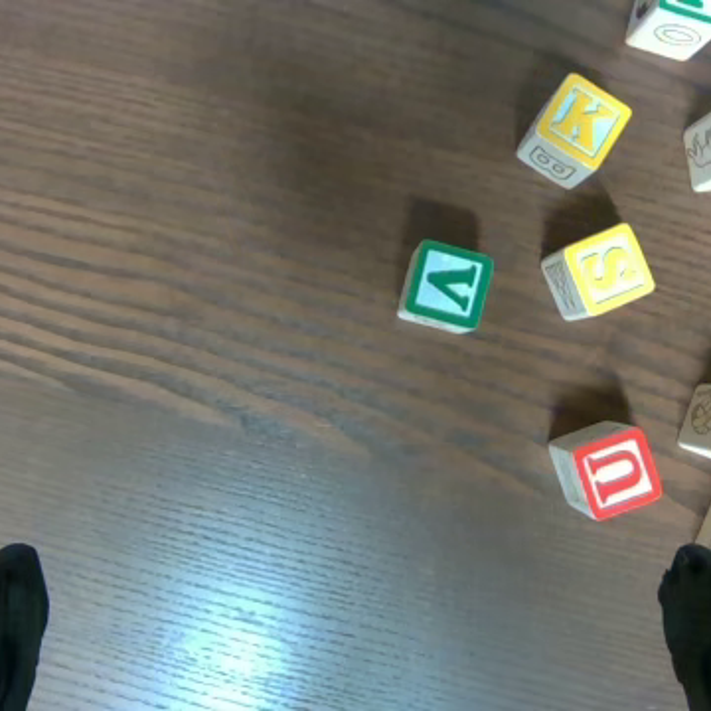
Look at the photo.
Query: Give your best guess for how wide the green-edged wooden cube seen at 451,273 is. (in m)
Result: 0.032 m.
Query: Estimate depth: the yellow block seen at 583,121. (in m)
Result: 0.260 m.
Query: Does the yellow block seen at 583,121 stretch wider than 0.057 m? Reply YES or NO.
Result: NO.
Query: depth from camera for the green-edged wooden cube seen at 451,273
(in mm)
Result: 257 mm.
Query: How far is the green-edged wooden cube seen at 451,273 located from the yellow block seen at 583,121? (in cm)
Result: 8.3 cm.
